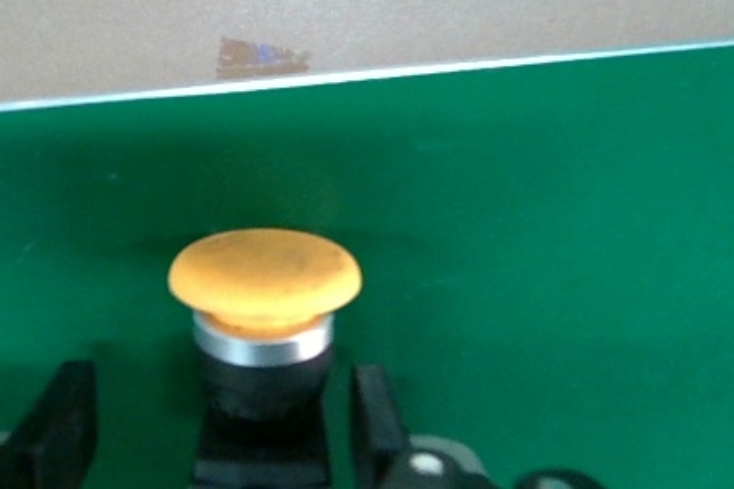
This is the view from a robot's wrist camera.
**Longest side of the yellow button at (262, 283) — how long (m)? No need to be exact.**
about 0.04 m

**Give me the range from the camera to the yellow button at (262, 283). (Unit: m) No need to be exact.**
about 0.13 m

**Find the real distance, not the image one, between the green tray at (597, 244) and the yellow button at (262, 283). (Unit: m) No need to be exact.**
about 0.08 m

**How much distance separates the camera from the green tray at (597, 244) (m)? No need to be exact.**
about 0.16 m

